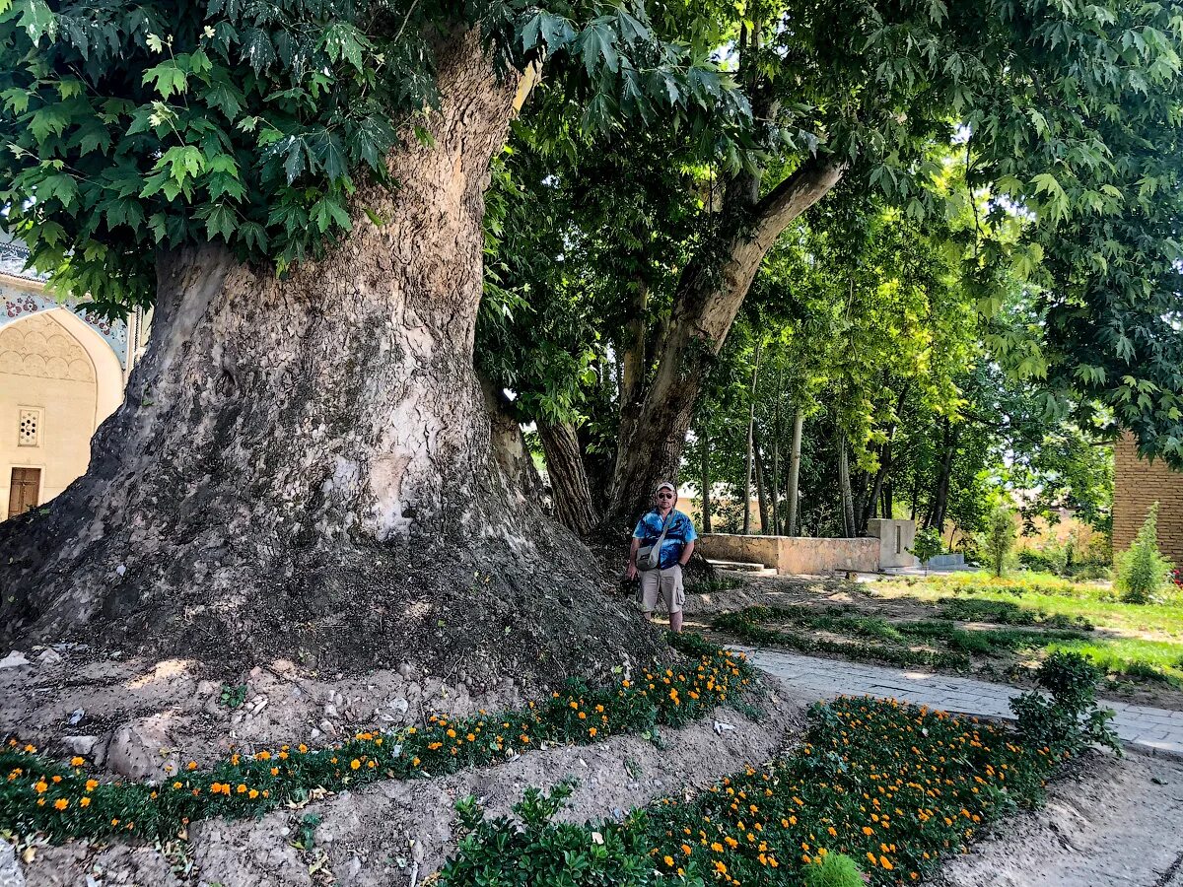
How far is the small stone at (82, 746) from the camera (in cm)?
305.5
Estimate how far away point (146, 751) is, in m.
2.996
